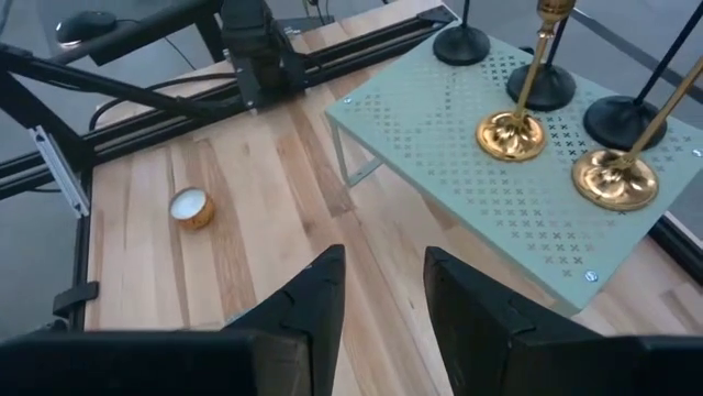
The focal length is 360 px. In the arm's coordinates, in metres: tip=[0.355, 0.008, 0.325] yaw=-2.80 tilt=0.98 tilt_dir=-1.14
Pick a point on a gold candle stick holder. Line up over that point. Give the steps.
Gold candle stick holder: at (616, 182)
Going straight down, the gripper lands at: (404, 394)
Error right in the image ≈ 0.198 m
Error up in the image ≈ 0.141 m
Image right, in the arm's axes = (cos(yaw), sin(yaw)) = (cos(-2.80), sin(-2.80)) = (-0.942, -0.335)
Image up, in the arm's axes = (-sin(yaw), cos(yaw)) = (0.335, -0.942)
Move = error right · image right + error up · image up = 0.198 · (-0.942, -0.335) + 0.141 · (0.335, -0.942) = (-0.139, -0.199) m
Target = tip + move = (0.355, 0.008) + (-0.139, -0.199) = (0.216, -0.191) m
Distance to move = √((-0.139)² + (-0.199)²) = 0.243 m
Lined up before moving (within 0.02 m)? 0.243 ≥ 0.02, so no
